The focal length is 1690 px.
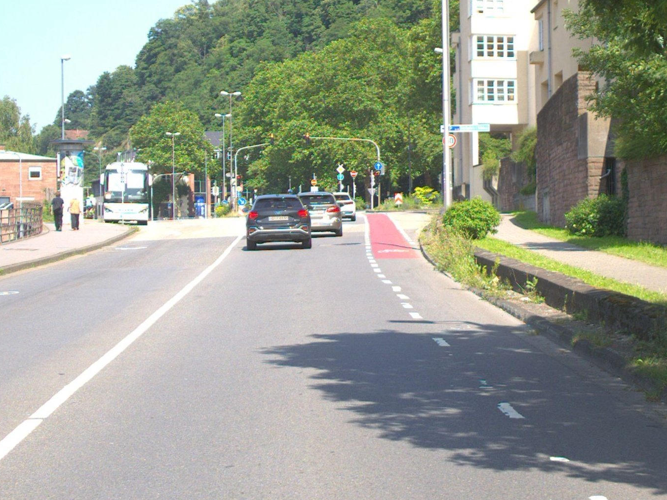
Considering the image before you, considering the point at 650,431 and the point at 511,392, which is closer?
the point at 650,431

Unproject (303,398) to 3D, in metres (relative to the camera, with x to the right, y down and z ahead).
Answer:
(-0.22, 1.10, 12.61)

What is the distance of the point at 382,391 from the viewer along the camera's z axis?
42.7 ft

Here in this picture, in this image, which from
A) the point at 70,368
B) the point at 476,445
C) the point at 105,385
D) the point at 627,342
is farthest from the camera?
the point at 627,342

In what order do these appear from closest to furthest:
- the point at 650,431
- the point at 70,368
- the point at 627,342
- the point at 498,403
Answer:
the point at 650,431, the point at 498,403, the point at 70,368, the point at 627,342

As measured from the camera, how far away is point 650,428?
1105 centimetres

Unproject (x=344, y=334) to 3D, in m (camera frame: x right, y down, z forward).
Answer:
(0.12, 0.91, 18.23)

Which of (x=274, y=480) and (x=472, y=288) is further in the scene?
(x=472, y=288)

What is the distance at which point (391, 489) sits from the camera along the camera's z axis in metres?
8.77

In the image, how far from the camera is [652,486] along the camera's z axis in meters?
8.93

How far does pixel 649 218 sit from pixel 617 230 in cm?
88

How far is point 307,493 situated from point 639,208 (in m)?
31.3

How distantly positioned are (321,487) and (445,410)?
3.16 m

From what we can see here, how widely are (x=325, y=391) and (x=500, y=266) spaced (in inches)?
578

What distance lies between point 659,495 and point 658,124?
25306 mm

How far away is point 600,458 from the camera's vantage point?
32.2 feet

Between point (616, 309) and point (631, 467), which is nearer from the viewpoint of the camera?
point (631, 467)

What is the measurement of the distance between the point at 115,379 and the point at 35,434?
10.1 feet

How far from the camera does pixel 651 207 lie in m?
37.6

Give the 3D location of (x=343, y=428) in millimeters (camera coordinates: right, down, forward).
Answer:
(66, 1147, 10975)

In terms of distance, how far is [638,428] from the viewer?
1106cm

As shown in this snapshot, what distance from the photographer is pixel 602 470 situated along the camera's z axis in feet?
30.8

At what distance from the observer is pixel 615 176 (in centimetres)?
4385
